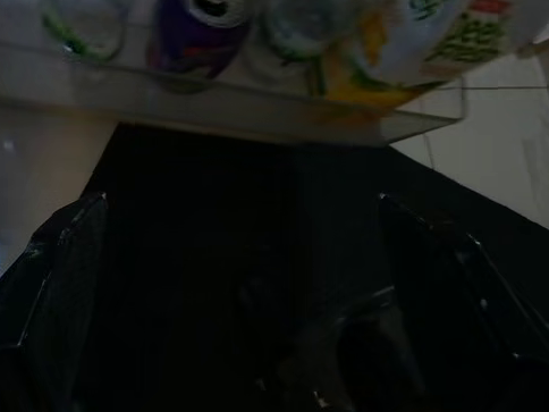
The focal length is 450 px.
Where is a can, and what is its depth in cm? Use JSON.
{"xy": [201, 30], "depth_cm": 29.4}
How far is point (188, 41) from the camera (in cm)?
30.5
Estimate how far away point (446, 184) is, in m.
0.847
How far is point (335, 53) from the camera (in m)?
0.358
